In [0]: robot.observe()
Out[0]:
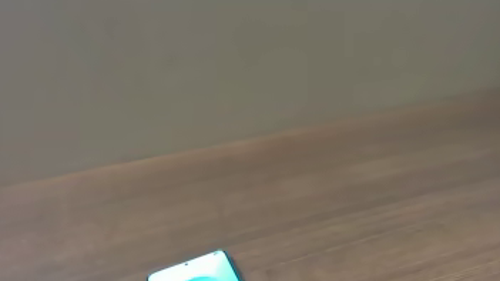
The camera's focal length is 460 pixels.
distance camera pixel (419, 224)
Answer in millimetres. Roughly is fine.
407 mm
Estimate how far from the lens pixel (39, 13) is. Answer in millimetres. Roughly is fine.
551 mm
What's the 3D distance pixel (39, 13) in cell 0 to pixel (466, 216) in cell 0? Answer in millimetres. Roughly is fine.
499 mm
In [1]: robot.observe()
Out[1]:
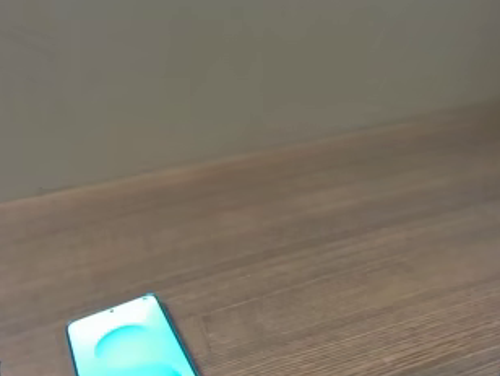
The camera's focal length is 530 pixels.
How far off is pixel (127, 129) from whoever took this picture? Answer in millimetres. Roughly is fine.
609 mm
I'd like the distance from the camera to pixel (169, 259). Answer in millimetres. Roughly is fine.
462 mm
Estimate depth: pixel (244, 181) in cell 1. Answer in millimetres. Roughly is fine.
591 mm
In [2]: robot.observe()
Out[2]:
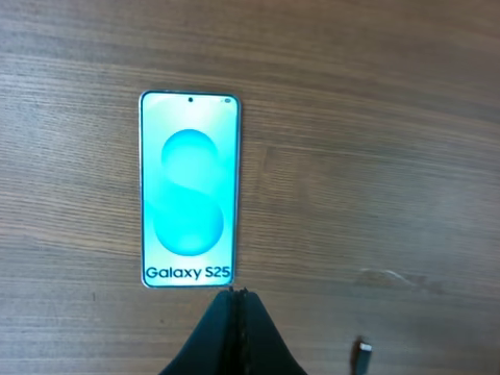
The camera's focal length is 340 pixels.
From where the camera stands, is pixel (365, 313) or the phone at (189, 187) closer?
the phone at (189, 187)
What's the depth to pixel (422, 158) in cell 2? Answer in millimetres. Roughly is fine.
282 mm
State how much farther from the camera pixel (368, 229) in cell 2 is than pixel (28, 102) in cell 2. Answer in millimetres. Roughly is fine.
58 mm
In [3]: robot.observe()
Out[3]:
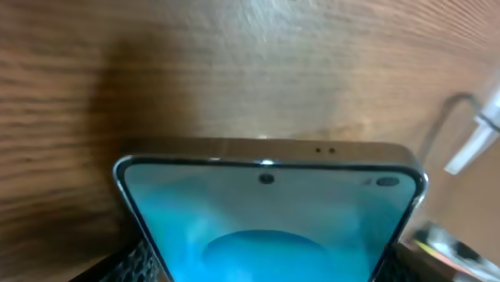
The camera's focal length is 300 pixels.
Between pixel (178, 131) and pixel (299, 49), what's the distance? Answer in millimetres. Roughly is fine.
45 mm
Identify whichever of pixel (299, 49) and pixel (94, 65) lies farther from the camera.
pixel (299, 49)
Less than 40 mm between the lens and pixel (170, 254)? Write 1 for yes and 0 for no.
0
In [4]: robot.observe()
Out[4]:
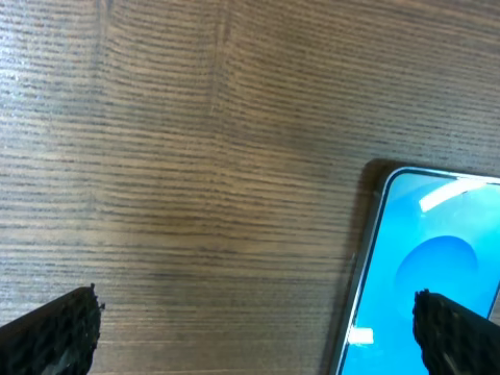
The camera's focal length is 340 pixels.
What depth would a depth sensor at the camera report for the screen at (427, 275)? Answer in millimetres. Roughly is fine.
141 mm
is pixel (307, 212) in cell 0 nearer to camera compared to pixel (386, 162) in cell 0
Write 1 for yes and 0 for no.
1
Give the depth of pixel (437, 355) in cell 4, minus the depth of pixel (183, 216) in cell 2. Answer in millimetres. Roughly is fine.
-162 mm
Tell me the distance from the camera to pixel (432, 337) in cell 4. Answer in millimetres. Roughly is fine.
88 mm
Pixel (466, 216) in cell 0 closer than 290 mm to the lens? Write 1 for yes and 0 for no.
0
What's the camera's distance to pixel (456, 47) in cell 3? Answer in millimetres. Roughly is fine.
179 mm
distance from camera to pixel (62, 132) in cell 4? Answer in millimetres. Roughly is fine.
112 mm
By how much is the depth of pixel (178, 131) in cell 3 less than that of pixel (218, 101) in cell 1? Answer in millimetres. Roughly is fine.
544 mm
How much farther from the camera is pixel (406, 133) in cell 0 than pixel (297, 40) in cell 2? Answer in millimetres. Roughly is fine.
344 mm
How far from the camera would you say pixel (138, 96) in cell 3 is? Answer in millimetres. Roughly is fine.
70 mm
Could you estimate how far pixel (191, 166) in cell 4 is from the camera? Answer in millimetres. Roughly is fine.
121 mm
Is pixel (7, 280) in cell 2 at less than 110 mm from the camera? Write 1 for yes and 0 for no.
0
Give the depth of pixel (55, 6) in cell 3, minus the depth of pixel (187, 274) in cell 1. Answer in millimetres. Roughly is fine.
-387 mm
